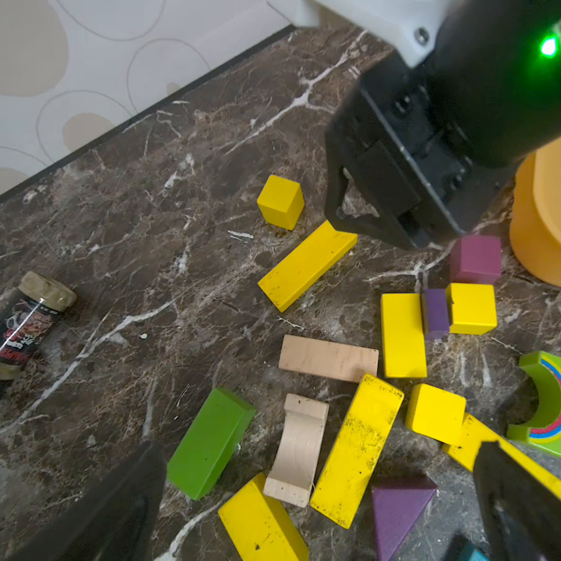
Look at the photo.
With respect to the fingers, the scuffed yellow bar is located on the right.
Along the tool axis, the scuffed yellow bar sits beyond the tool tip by 78 mm.
